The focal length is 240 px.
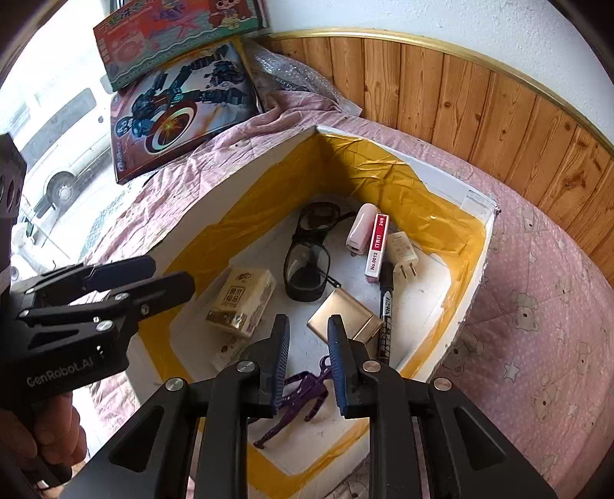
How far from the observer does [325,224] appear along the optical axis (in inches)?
11.89

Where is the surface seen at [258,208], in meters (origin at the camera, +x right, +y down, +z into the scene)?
(-0.057, -0.060, 0.265)

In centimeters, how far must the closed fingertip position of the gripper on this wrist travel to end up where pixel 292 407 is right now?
12.1

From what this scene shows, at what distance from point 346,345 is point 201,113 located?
603 mm

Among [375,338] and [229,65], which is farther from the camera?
[229,65]

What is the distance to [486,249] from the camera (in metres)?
0.14

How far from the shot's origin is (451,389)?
0.198 ft

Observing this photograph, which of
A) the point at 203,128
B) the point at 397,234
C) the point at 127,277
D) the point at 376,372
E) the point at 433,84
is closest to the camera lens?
the point at 376,372

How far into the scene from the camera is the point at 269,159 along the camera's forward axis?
0.773 feet

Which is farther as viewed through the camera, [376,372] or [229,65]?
[229,65]

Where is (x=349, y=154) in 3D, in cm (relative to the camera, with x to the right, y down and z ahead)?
(5.0, -12.4, 25.4)

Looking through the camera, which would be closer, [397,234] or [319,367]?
[319,367]

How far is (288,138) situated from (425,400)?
0.852 feet

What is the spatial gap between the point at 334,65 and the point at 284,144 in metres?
0.40

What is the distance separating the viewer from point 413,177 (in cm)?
21.3

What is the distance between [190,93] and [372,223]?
56.2 cm

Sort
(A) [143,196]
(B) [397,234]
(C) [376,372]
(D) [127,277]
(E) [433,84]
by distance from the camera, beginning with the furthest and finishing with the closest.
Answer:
(A) [143,196] > (E) [433,84] > (B) [397,234] > (D) [127,277] > (C) [376,372]

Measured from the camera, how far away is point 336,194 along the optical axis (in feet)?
1.06

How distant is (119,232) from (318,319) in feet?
1.51

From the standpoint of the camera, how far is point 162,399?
0.06 m

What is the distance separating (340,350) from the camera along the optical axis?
9.0cm

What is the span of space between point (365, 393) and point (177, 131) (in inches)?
24.82

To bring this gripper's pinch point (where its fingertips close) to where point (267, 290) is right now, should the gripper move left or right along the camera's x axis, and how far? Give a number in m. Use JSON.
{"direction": "left", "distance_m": 0.044}

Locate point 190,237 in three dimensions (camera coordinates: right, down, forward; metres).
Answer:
(-0.115, -0.023, 0.213)

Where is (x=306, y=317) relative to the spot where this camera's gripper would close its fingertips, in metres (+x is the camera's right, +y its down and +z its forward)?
(-0.002, 0.026, 0.122)

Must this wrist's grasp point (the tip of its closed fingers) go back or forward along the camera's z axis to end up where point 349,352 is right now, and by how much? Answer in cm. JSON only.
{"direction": "back", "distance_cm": 4.0}

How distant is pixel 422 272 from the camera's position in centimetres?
26.2
